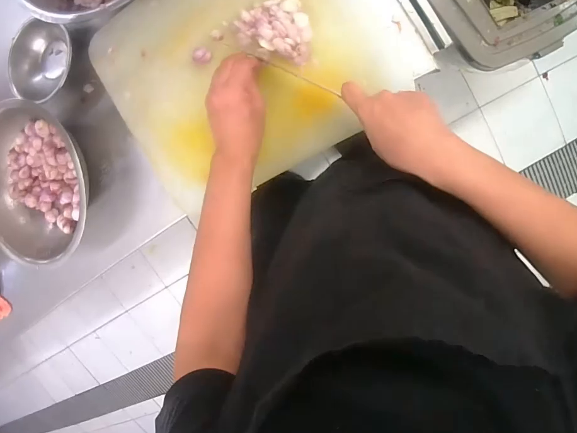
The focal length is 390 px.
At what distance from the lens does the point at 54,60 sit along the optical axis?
55.6 centimetres

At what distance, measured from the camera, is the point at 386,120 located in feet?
1.29

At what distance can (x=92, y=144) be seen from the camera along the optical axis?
62.0 centimetres

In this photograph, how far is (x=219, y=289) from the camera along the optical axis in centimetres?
41.8

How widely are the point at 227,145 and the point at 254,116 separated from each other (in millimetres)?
49

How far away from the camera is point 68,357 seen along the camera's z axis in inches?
79.35

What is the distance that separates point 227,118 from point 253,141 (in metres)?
0.04

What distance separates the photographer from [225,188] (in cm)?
46.4

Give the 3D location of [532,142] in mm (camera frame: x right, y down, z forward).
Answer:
(981, -311, 1328)

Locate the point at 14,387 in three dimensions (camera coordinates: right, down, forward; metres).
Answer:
(-2.203, 1.328, 2.310)

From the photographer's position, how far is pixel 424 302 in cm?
21.7

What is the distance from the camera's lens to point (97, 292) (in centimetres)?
180.4

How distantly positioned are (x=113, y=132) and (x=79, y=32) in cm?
18.7

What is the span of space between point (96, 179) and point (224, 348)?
0.44 meters

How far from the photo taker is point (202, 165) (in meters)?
0.57

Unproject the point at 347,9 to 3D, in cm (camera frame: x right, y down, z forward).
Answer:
(8.1, -28.9, 48.1)

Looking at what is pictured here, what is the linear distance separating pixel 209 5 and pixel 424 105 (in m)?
0.33

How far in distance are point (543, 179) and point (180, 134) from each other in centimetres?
148.5
